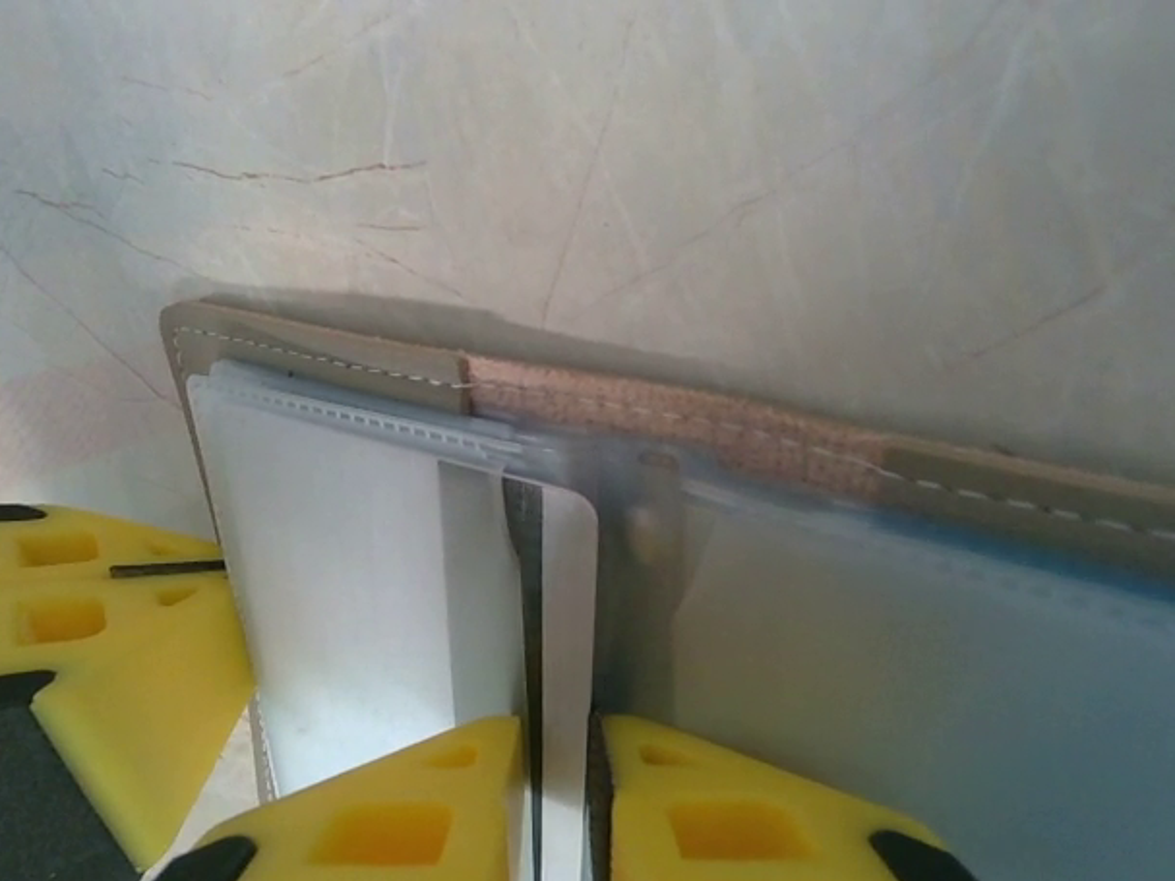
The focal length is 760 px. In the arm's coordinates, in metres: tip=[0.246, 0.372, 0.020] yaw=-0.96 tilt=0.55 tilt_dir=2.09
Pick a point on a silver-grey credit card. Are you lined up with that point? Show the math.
Silver-grey credit card: pixel (566, 583)
Spot straight below the gripper: (558, 754)
Offset right in the image ≈ 0.001 m
Offset up in the image ≈ 0.025 m
Image right, in the arm's axes = (cos(yaw), sin(yaw)) = (cos(-0.96), sin(-0.96)) = (0.574, -0.819)
Image up, in the arm's axes = (-sin(yaw), cos(yaw)) = (0.819, 0.574)
Move = offset right · image right + offset up · image up = 0.001 · (0.574, -0.819) + 0.025 · (0.819, 0.574) = (0.021, 0.014) m
Target = tip + move = (0.246, 0.372) + (0.021, 0.014) = (0.267, 0.386) m
Length of the move = √(0.021² + 0.014²) = 0.025 m
Lined up (within 0.02 m)? 0.025 ≥ 0.02, so no
